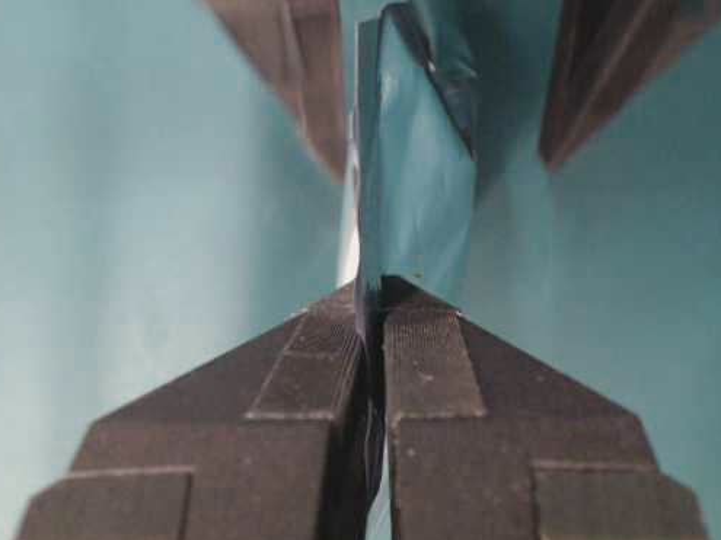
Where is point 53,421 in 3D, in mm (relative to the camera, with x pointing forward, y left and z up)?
(319, 102, -51)

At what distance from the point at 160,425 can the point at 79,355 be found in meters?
0.232

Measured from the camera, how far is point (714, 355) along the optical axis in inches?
11.64

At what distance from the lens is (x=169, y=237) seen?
0.965 feet

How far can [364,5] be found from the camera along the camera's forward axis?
0.872ft

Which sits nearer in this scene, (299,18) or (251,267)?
(299,18)

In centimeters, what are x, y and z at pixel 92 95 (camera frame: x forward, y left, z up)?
(28.1, 7.9, 5.1)

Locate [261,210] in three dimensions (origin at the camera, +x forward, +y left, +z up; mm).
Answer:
(289, 30, 18)

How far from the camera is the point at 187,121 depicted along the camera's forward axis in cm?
28.2

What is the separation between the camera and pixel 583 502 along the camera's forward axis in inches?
3.05

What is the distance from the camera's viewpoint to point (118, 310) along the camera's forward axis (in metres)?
0.304

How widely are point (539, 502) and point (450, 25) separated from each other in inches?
8.20

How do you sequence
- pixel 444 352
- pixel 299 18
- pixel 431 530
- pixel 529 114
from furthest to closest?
1. pixel 529 114
2. pixel 299 18
3. pixel 444 352
4. pixel 431 530

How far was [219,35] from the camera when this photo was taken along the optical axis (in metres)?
0.272

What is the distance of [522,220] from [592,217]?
21 mm

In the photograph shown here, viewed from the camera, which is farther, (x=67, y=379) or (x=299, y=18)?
(x=67, y=379)

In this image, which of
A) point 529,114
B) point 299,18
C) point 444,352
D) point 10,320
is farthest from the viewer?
point 10,320

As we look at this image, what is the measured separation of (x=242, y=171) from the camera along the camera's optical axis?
285 mm

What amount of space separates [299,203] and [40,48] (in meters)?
0.087

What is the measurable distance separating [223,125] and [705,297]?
156 mm

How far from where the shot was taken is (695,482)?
311mm

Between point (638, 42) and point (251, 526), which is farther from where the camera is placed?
point (638, 42)

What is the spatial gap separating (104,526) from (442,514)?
0.028 m
